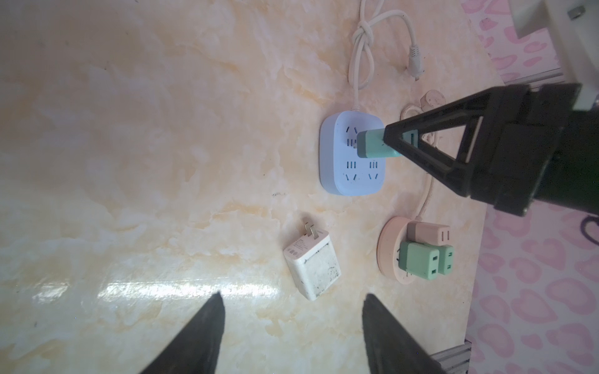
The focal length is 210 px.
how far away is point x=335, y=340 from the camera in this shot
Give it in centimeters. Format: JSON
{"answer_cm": 30}
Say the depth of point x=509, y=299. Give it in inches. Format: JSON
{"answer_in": 22}
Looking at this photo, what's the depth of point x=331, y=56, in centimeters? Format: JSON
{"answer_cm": 27}
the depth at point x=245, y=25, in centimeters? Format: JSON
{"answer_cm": 21}
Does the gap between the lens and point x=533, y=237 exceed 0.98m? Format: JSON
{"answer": false}
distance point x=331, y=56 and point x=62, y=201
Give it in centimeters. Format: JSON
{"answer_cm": 30}
